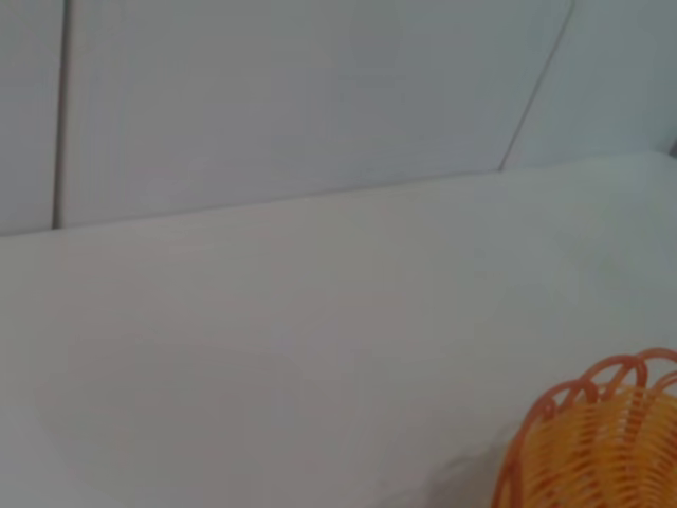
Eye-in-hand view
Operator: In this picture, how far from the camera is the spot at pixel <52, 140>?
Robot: Estimated at 30.2 centimeters.
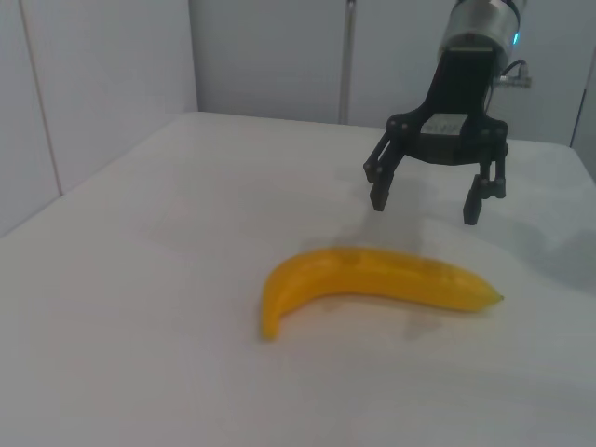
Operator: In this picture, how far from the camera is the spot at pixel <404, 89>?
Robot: Estimated at 81.6 centimeters.
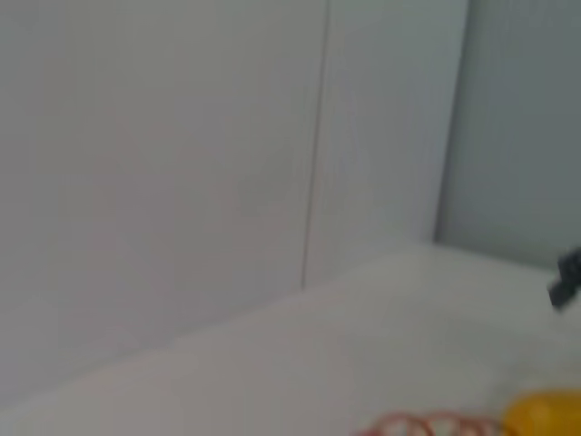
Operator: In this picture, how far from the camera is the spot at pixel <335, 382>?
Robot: Estimated at 44.5 centimeters.
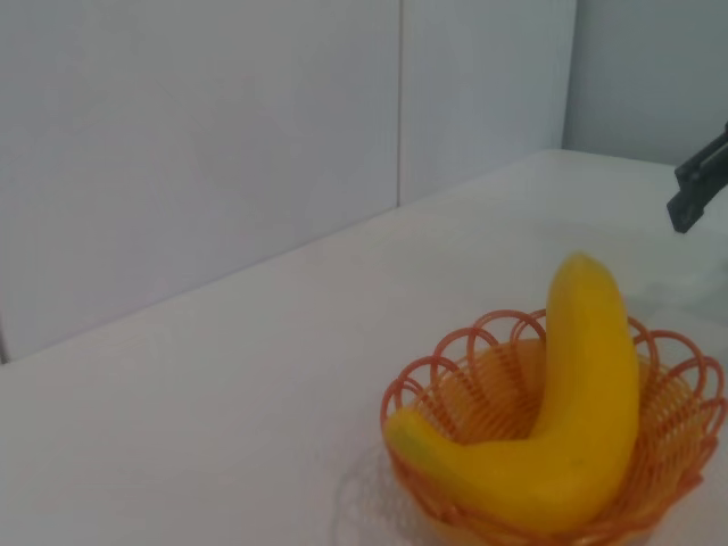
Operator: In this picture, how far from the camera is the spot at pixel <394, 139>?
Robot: Estimated at 63.8 centimeters.
